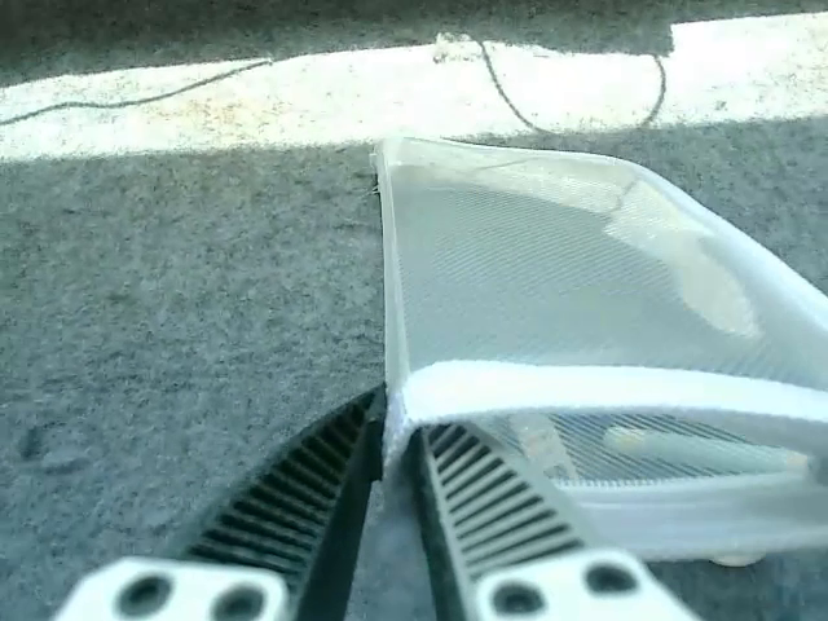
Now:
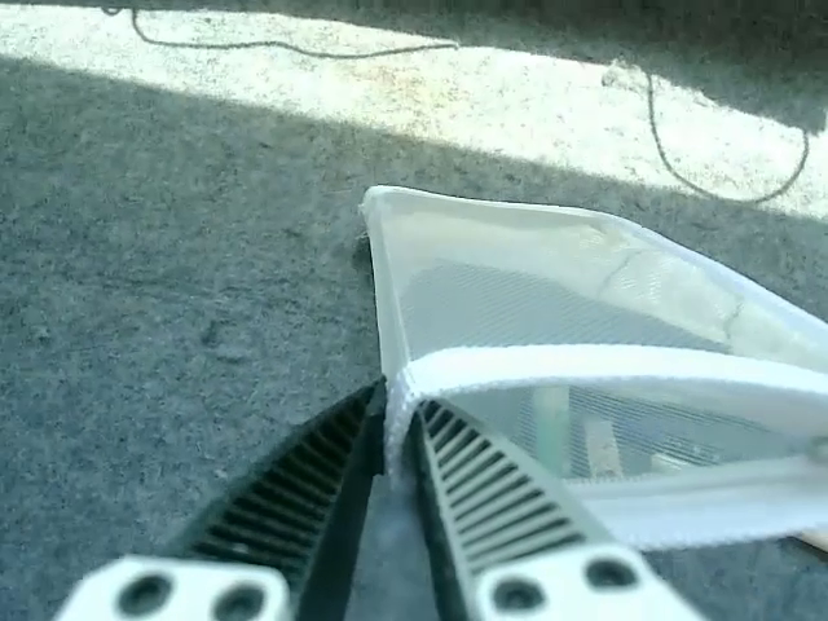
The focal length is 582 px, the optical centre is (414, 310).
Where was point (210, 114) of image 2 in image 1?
[2, 194]
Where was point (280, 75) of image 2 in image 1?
[77, 135]
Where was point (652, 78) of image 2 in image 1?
[484, 44]
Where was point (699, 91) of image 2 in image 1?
[536, 45]
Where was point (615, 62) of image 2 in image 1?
[441, 38]
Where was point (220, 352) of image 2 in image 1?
[46, 463]
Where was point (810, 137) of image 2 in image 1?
[662, 60]
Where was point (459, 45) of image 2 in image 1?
[273, 61]
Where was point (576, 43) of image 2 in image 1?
[396, 30]
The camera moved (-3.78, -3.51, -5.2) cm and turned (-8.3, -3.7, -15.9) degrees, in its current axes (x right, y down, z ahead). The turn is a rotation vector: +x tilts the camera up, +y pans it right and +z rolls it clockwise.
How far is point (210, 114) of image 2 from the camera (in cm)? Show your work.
In image 1: (2, 194)
Lens distortion: small
With the camera's turn undone = (2, 194) rotated by (8.3, 3.7, 15.9) degrees = (94, 4)
Shift in x = 94 − 210 = -116 px
Pixels from centre = 94 − 414 = -320 px
Depth = (focal length × move right − pixels from centre × move ahead) ÷ shift = (582 × (-3.78) − (-320) × (-5.2)) ÷ (-116) = (-2199.96 − 1664) ÷ (-116) = -3863.96 ÷ (-116) = 33.3 cm
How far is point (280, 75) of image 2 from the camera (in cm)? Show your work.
In image 1: (77, 135)
Lens distortion: small
With the camera's turn undone = (77, 135) rotated by (8.3, 3.7, 15.9) degrees = (178, -39)
Shift in y = -39 − 75 = -114 px
Pixels from centre = -39 − 310 = -349 px
Depth = (focal length × move down − pixels from centre × move ahead) ÷ shift = (582 × (-3.51) − (-349) × (-5.2)) ÷ (-114) = (-2042.82 − 1814.8) ÷ (-114) = -3857.62 ÷ (-114) = 33.8 cm
